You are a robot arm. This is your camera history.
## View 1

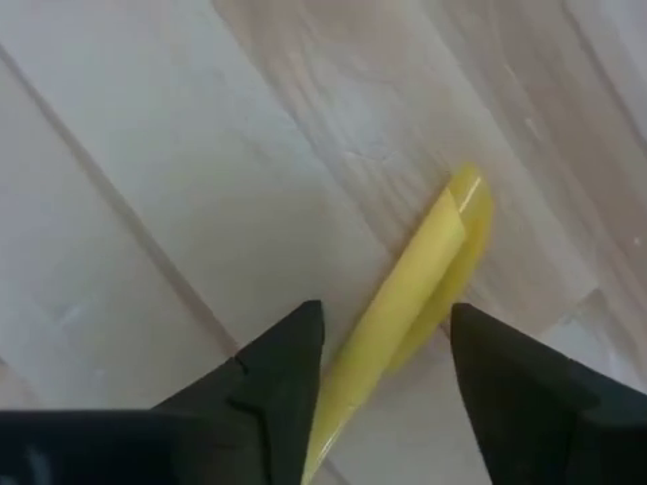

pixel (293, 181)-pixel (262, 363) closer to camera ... pixel (262, 363)
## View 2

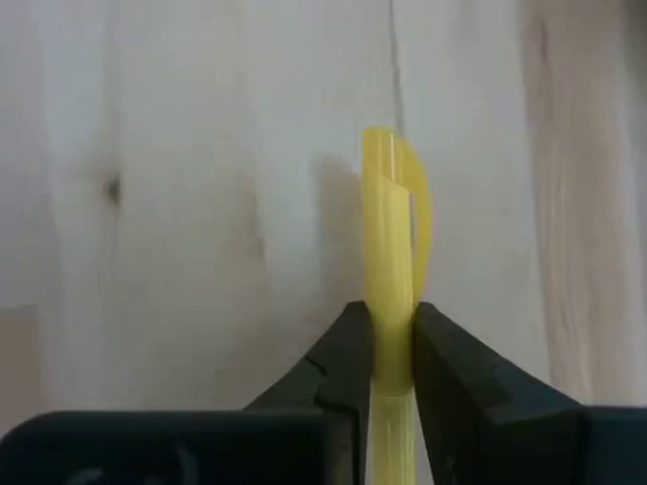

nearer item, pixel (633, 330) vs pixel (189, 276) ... pixel (189, 276)
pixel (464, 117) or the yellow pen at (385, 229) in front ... yellow pen at (385, 229)
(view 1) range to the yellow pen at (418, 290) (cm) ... 9.7
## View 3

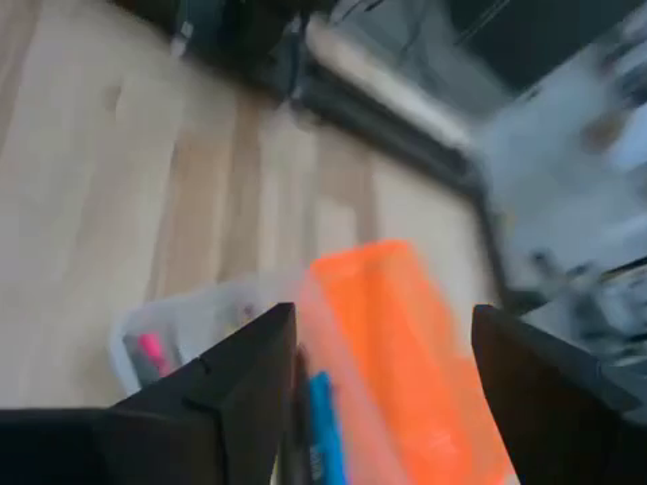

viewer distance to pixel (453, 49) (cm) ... 368.4
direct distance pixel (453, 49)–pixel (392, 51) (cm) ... 102.8
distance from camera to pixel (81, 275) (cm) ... 24.8
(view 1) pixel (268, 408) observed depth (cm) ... 6.3
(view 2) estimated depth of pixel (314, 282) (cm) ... 11.7
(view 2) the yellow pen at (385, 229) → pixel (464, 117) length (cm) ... 5.5
